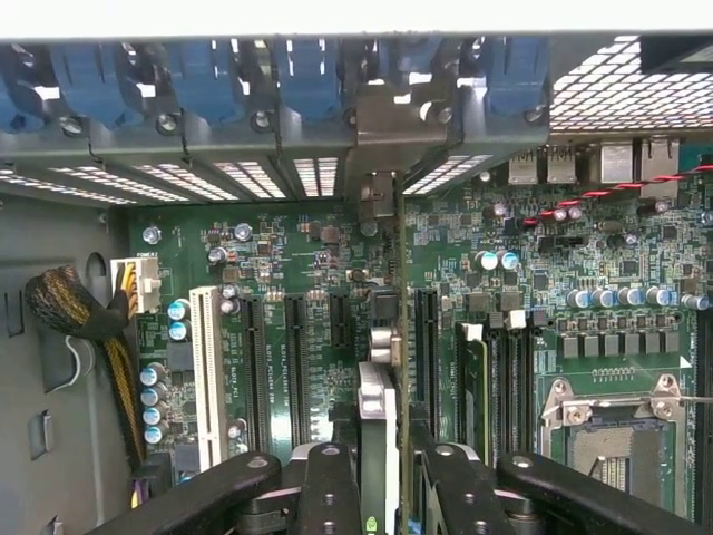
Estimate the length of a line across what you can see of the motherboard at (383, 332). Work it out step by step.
Real size ≈ 28.0 cm
Opposite edges: (137, 321), (697, 348)
Size in the image = √((697 - 137)² + (348 - 321)²) = 561 px
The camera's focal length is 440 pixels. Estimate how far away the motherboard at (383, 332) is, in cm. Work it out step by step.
Distance from the camera = focal length · real size / size in the image = 440 · 28.0 / 561 = 22.0 cm
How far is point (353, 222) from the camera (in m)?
0.210
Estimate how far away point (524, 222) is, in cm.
19.5
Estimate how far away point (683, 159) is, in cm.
20.7
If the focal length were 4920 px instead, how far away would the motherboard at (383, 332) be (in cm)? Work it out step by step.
Distance from the camera = focal length · real size / size in the image = 4920 · 28.0 / 561 = 245.6 cm
